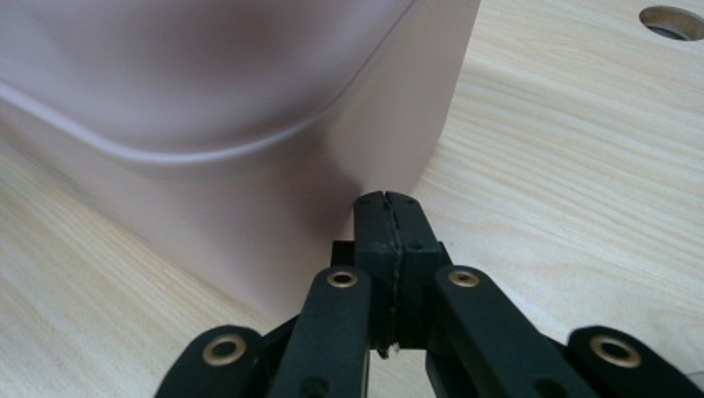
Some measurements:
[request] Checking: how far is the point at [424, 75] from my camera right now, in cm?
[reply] 12.2 cm
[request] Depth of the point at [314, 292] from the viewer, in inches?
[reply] 2.7 in
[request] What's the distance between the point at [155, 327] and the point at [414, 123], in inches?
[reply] 5.7 in
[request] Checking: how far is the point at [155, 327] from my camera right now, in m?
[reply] 0.160 m
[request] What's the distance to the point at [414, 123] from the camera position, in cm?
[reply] 14.6 cm
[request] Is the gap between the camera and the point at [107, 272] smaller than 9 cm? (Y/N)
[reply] N
